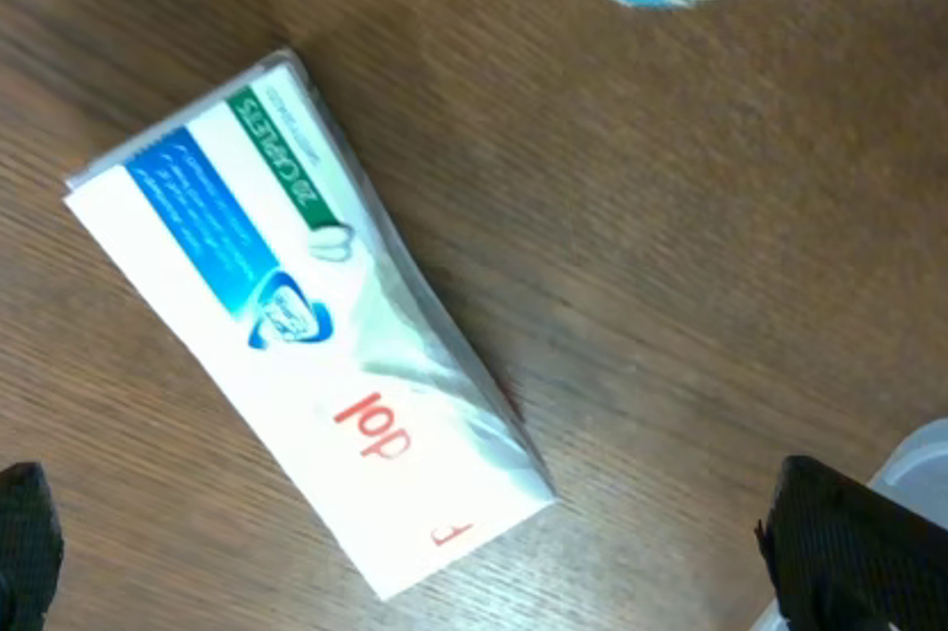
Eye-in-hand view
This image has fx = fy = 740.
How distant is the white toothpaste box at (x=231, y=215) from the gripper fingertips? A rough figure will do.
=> Roughly 7 centimeters.
